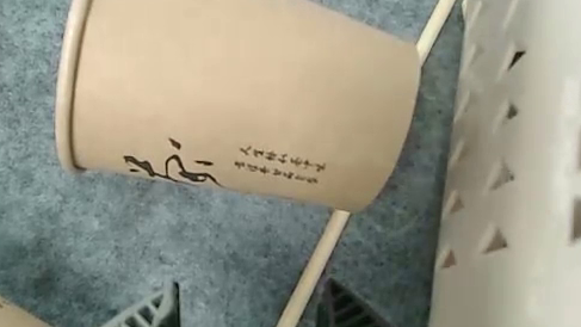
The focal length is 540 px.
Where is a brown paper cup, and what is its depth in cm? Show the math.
Location: (204, 75)
Edges: (65, 41), (412, 104)
Size in the image = √((412 − 65)² + (104 − 41)²) = 353 px
Actual size ≈ 8.7 cm
Depth = focal length × actual size / size in the image = 540 × 8.7 / 353 = 13.3 cm
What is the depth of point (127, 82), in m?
0.13
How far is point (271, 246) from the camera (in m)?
0.18
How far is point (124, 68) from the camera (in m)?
0.13
